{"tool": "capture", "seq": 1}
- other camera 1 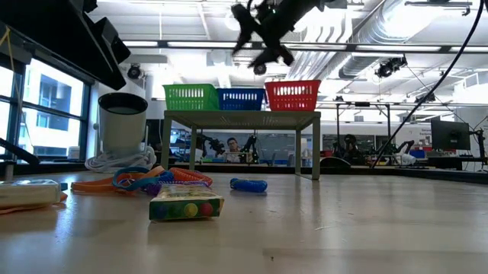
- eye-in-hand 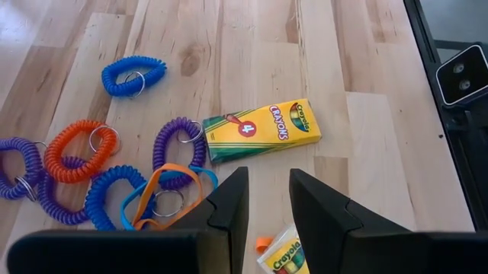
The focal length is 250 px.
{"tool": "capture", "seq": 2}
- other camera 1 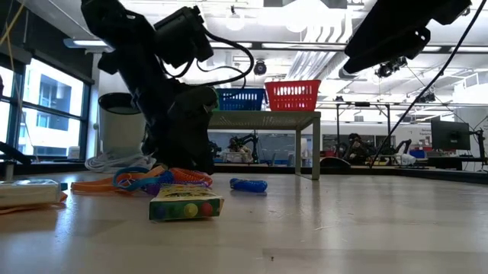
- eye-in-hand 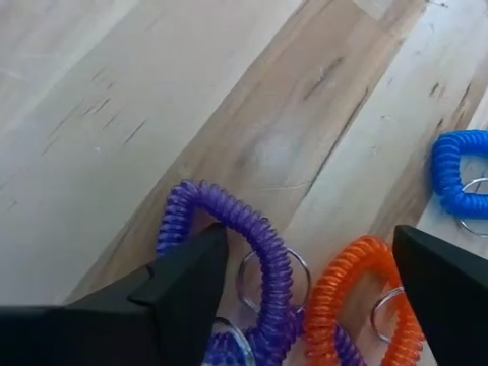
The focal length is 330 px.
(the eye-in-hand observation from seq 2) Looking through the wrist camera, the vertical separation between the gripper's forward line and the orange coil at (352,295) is 2.2 cm down.
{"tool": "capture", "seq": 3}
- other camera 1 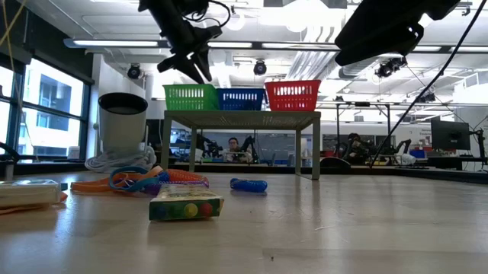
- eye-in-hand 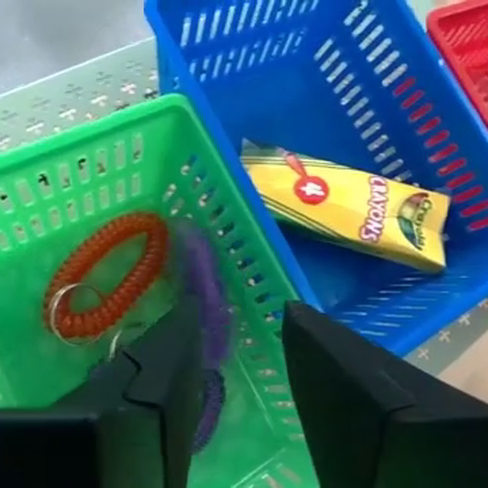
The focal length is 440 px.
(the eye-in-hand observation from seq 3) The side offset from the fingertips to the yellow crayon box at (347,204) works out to 5.3 cm to the right.
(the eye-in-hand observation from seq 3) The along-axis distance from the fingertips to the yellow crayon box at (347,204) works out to 8.8 cm.
